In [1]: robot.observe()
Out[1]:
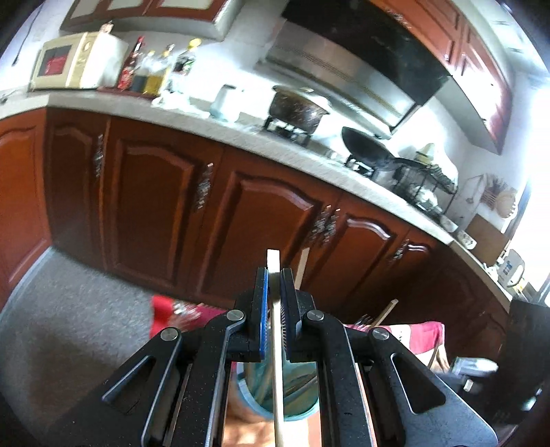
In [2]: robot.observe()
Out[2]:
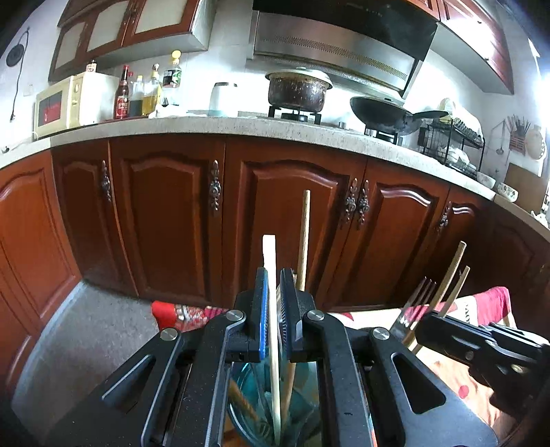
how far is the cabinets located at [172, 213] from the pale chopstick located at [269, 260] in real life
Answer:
My estimate is 57.6 cm.
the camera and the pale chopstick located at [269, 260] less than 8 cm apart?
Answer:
No.
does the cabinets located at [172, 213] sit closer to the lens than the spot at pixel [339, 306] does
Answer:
Yes.
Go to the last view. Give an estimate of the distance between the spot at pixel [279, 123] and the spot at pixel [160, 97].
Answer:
Roughly 60.8 cm in a straight line.
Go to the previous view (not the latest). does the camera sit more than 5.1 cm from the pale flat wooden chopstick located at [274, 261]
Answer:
Yes.
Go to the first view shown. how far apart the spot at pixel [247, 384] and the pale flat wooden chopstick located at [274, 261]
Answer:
~17.0 cm
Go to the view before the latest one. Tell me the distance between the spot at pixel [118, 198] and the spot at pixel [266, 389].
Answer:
~71.0 cm
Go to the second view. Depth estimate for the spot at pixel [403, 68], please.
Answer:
It's roughly 72.4 cm from the lens.
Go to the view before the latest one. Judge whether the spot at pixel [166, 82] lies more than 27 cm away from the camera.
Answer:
Yes.
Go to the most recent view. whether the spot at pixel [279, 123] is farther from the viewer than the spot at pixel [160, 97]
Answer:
No.
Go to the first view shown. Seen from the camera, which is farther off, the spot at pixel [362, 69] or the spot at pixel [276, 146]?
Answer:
The spot at pixel [362, 69] is further away.
